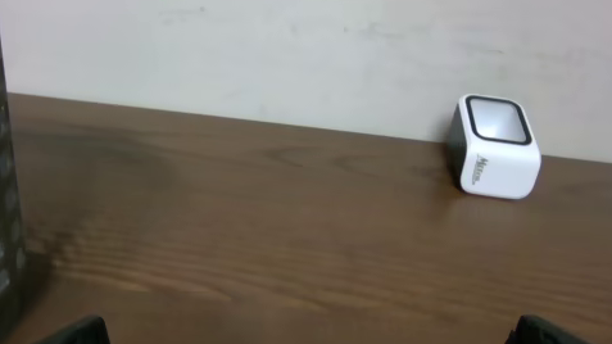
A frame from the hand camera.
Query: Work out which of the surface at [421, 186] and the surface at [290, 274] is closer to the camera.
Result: surface at [290, 274]
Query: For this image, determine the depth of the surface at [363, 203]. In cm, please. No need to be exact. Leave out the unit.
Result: 46
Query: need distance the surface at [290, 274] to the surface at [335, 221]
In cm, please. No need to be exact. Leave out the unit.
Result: 9
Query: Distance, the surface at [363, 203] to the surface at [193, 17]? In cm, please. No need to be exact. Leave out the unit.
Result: 34
